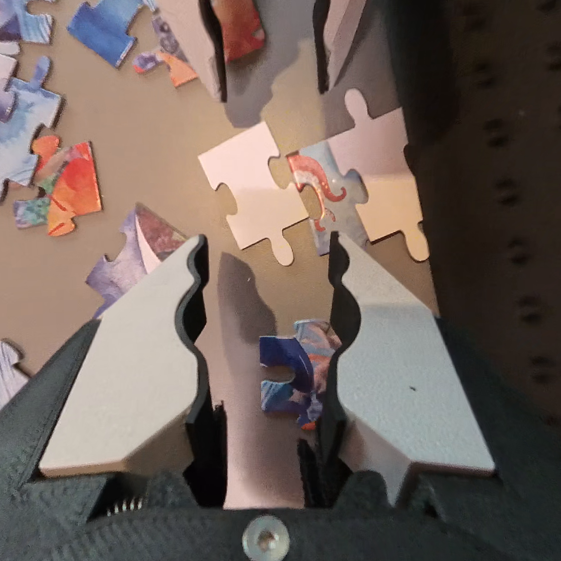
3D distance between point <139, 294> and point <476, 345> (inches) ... 4.8
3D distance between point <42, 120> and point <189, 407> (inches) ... 7.1
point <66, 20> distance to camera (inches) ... 7.1
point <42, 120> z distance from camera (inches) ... 7.1
